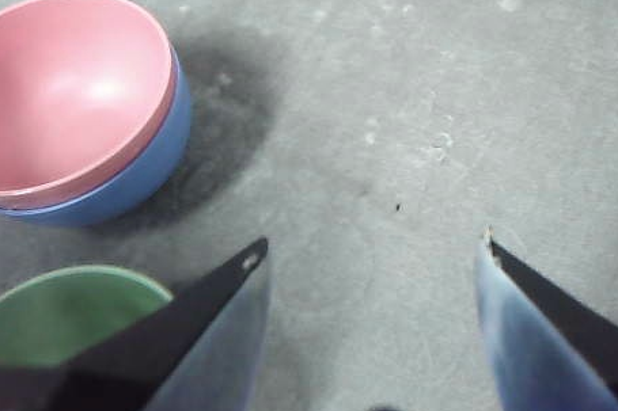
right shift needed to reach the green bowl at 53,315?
no
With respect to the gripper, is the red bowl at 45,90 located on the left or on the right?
It's left for the red bowl at 45,90.
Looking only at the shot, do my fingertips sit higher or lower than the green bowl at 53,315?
The fingertips are higher in the shot.
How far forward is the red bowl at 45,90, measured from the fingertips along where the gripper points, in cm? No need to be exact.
About 29 centimetres along the axis.
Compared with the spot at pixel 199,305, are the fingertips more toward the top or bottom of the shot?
The fingertips are nearer the top of the shot than the spot at pixel 199,305.
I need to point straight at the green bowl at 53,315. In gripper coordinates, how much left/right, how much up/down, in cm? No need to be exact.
You'd move 17 centimetres left and 14 centimetres down.
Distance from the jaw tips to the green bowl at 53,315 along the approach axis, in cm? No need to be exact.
Around 16 centimetres forward.
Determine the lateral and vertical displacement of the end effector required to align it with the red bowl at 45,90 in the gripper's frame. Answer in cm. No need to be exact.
You'd move 22 centimetres left and 5 centimetres down.
